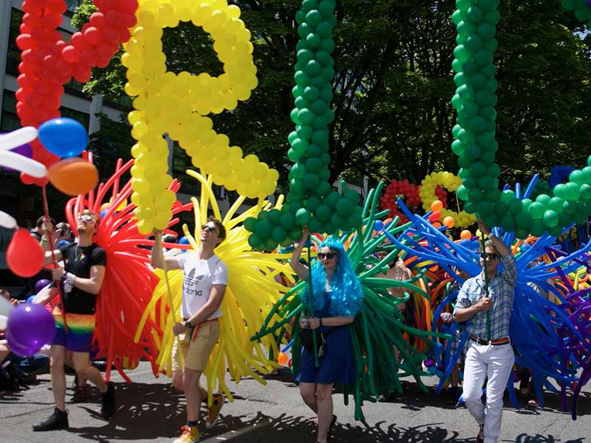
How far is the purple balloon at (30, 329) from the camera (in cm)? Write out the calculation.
Edge pixels: (30, 303), (30, 356)
Actual size ≈ 16.4 cm
Size in pixels = 356 − 303 = 53 px
Focal length ≈ 710 px
Depth = focal length × actual size ÷ size in pixels = 710 × 16.4 ÷ 53 = 219.7 cm
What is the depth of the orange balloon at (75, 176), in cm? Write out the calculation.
Edge pixels: (47, 176), (98, 176)
Actual size ≈ 16.1 cm
Size in pixels = 98 − 47 = 51 px
Depth = focal length × actual size ÷ size in pixels = 710 × 16.1 ÷ 51 = 224.1 cm
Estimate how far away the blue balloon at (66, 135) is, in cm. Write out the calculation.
Edge pixels: (38, 137), (88, 137)
Actual size ≈ 16.1 cm
Size in pixels = 88 − 38 = 50 px
Depth = focal length × actual size ÷ size in pixels = 710 × 16.1 ÷ 50 = 228.6 cm
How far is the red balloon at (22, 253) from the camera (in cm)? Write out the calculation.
Edge pixels: (25, 229), (25, 277)
Actual size ≈ 15.8 cm
Size in pixels = 277 − 229 = 48 px
Depth = focal length × actual size ÷ size in pixels = 710 × 15.8 ÷ 48 = 233.7 cm
